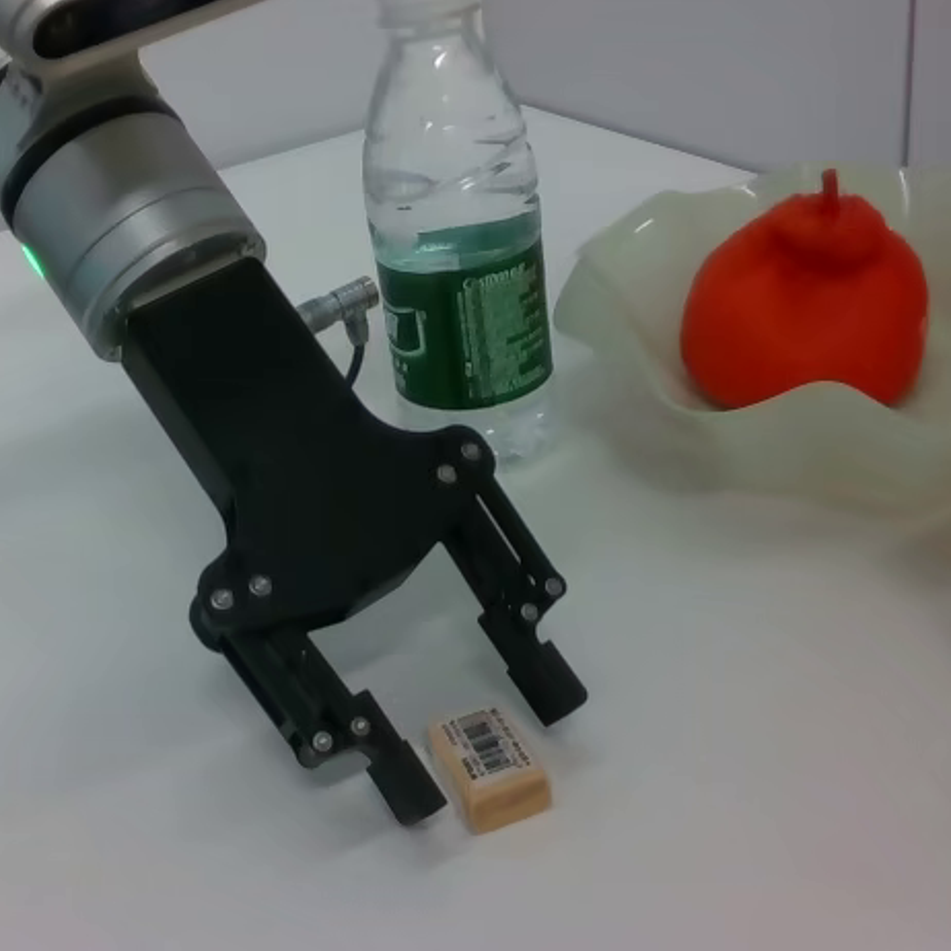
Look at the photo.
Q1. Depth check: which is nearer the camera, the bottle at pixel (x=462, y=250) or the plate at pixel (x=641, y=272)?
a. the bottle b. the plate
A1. a

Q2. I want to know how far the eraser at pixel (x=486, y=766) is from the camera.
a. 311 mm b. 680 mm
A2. a

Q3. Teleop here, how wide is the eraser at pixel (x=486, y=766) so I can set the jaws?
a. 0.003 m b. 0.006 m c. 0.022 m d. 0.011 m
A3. c

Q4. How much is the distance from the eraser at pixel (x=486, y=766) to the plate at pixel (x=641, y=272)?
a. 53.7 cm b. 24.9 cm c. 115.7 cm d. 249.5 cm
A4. b

